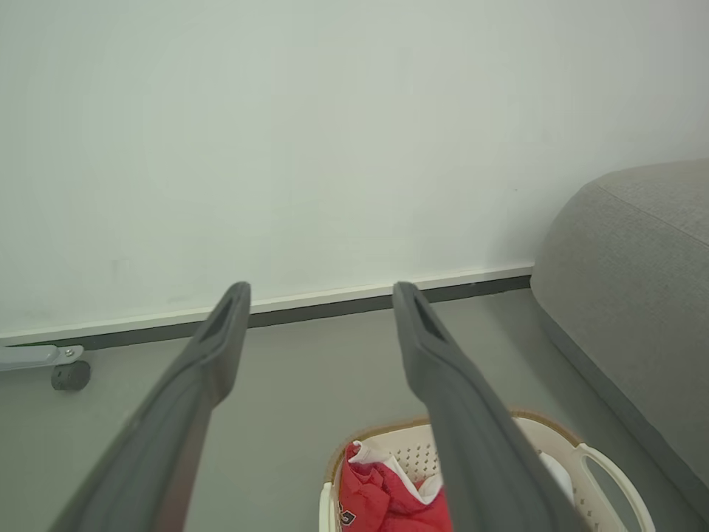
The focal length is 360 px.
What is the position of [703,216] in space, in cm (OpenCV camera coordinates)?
(42.2, -6.0, 45.0)

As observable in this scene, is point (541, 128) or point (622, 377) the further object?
point (541, 128)

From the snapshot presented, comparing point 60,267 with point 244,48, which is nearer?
point 244,48

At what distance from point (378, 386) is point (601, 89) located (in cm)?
64.9

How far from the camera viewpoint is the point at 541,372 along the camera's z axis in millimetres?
670

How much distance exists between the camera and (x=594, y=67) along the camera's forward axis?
2.046 ft

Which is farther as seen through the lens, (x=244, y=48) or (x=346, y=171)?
(x=346, y=171)

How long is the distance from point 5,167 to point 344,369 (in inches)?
25.77

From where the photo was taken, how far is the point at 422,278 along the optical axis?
77.0 cm

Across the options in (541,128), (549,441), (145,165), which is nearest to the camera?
(549,441)

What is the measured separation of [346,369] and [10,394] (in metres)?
0.650

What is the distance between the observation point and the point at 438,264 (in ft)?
2.519

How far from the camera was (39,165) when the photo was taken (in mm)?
499

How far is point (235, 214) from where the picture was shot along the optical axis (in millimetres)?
616

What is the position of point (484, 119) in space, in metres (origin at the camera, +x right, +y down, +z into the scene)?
(0.221, -0.248, 0.630)

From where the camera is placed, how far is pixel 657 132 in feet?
2.355

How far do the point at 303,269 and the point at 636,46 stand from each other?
68.6cm

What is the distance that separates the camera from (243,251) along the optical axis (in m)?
0.654

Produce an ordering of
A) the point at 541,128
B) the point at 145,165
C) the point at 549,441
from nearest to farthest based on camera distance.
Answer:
the point at 549,441 → the point at 145,165 → the point at 541,128

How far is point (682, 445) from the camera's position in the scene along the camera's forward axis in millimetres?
432

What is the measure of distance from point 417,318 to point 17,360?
0.797 meters

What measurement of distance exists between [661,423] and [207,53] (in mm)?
776

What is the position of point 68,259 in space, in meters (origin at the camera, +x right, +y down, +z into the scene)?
(-0.510, -0.013, 0.583)
